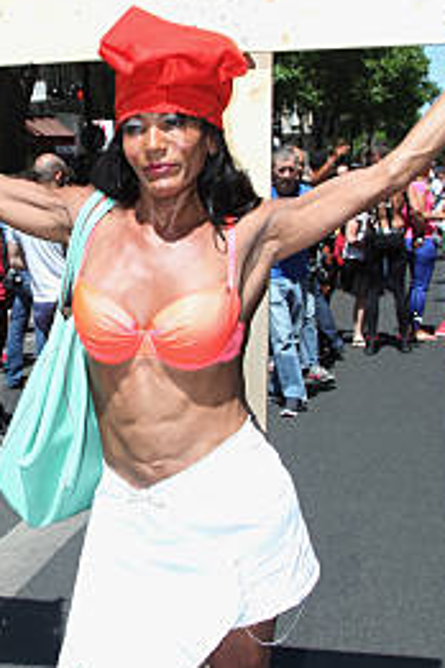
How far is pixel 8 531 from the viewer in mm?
5513

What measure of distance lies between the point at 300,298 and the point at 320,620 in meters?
4.29

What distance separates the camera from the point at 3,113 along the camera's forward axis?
70.0 feet

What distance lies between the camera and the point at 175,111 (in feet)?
7.75

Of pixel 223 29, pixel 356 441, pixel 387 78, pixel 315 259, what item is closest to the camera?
pixel 223 29

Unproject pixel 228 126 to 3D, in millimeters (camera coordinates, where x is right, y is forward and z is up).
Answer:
(18, 3115, 567)

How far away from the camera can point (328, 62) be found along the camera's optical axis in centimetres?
5185

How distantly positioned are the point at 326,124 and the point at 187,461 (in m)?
67.6

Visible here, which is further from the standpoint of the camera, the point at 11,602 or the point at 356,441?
the point at 356,441

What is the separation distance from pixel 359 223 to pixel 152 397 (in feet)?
29.6

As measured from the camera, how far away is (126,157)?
2.50 meters

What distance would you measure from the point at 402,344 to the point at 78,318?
923cm

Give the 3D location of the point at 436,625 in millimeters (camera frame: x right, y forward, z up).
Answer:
(764, 4366, -1048)

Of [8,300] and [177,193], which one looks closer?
[177,193]

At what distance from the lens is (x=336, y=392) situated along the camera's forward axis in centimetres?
917

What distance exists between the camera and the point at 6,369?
397 inches

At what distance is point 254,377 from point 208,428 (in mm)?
794

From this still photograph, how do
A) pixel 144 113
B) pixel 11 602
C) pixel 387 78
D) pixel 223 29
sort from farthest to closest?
1. pixel 387 78
2. pixel 11 602
3. pixel 223 29
4. pixel 144 113

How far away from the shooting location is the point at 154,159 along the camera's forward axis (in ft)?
7.83

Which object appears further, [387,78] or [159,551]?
[387,78]

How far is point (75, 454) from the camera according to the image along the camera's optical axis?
2682 mm

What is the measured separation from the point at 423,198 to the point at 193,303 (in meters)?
10.4

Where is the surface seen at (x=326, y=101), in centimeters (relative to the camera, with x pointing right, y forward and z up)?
(540, 5981, 1216)
